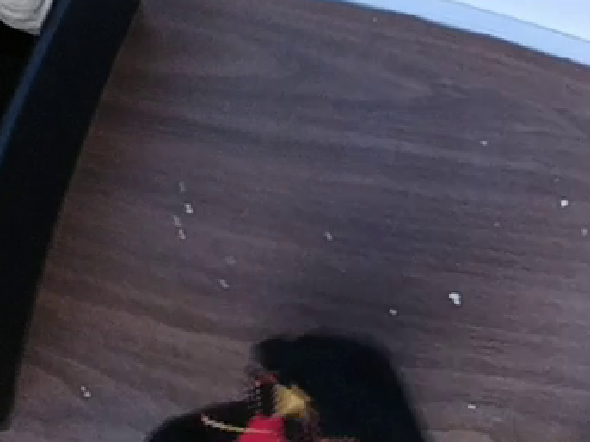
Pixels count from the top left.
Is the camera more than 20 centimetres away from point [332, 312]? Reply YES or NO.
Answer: YES
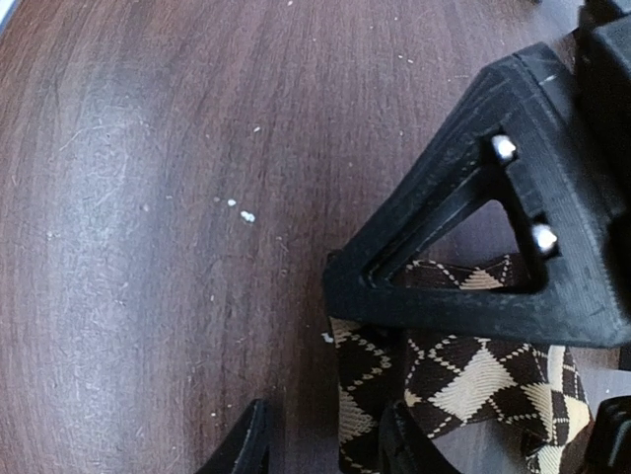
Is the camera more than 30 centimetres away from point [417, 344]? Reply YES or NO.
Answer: NO
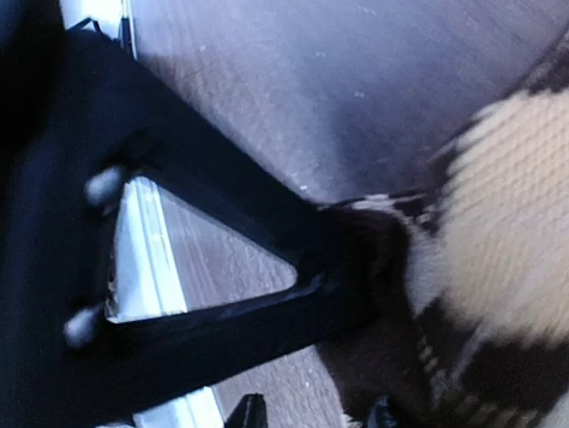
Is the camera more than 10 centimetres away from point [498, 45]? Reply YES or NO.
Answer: NO
